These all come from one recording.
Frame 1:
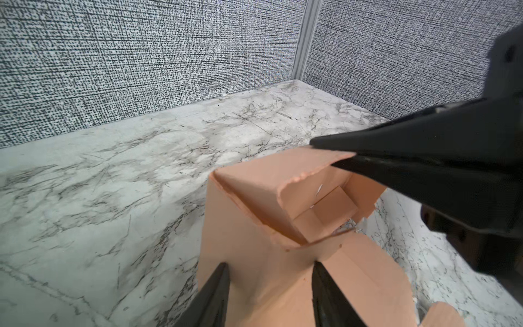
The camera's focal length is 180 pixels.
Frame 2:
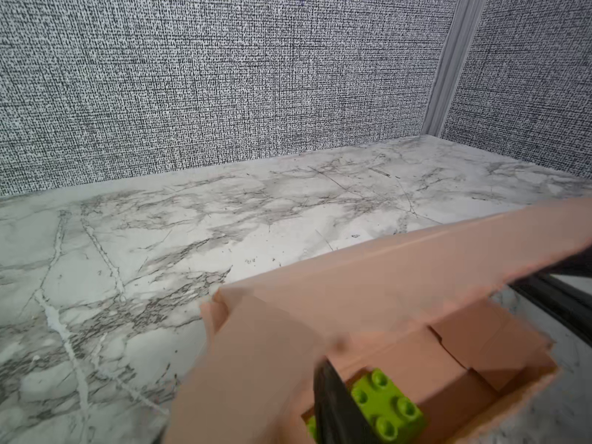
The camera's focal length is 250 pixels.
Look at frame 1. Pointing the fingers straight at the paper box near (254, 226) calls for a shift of 0.5 cm to the left and 3.9 cm up.
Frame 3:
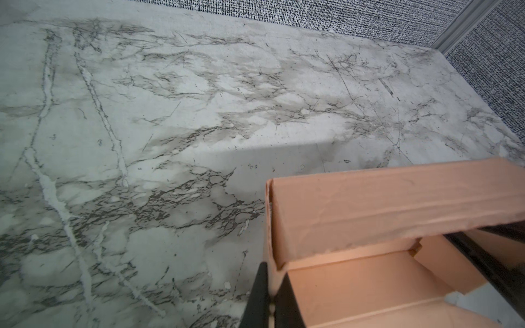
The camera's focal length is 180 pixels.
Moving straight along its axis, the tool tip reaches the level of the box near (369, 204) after 0.8 cm.
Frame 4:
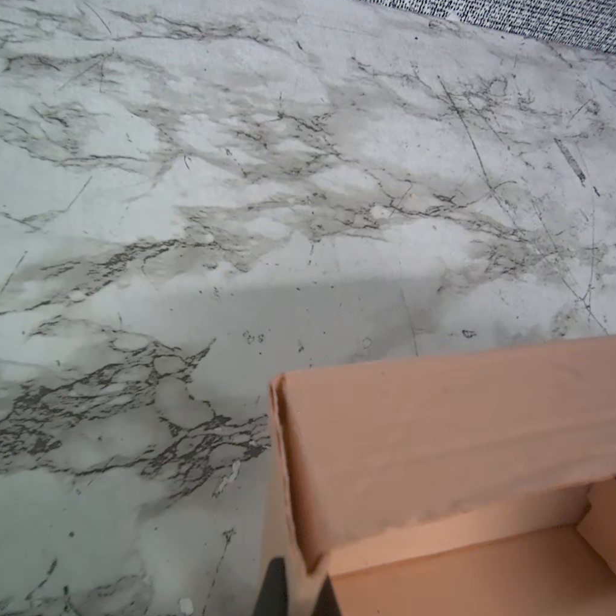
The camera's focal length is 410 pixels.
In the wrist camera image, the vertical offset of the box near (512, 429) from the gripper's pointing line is 3.5 cm up.
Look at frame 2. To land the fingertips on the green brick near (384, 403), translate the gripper 6.5 cm to the right, 5.1 cm down and 1.7 cm forward.
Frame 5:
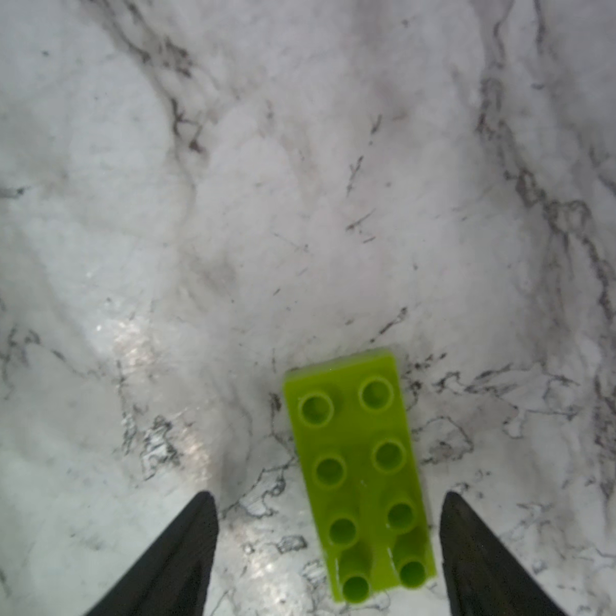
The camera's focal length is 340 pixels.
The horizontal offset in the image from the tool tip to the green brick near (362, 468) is 1.1 cm to the right.
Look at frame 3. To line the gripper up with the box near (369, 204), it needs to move 4.7 cm to the right.
